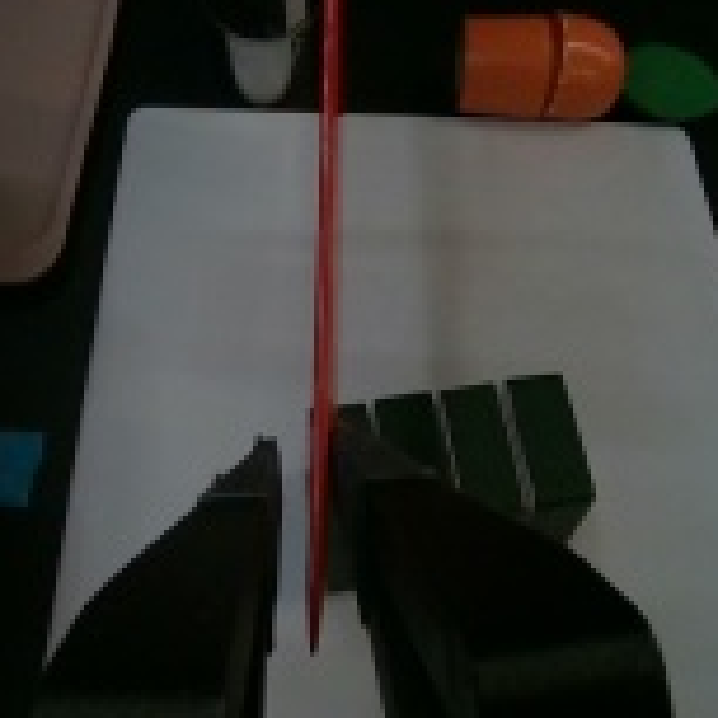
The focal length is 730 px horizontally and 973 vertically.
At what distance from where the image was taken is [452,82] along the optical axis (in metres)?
0.37

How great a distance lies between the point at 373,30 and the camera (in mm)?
381

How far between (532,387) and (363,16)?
20.5cm

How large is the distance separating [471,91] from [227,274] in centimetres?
13.4

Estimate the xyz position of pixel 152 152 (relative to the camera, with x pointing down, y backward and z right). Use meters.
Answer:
(-0.073, -0.335, -0.098)

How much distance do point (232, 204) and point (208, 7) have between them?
0.07m

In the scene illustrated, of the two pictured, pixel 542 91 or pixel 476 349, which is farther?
pixel 542 91

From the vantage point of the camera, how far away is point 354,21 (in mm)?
384

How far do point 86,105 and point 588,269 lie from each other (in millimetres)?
237

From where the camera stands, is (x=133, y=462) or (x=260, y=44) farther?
(x=260, y=44)

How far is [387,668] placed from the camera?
0.12m

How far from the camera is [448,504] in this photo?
106 millimetres

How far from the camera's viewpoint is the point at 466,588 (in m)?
0.09

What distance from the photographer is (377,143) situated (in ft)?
1.14

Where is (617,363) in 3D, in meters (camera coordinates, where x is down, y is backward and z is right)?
(0.001, -0.305, 0.104)

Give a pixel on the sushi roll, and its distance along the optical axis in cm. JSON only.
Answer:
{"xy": [490, 443], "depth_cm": 24.0}

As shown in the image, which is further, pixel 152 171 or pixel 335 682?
pixel 152 171

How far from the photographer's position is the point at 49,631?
0.793ft

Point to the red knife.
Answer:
[326, 119]
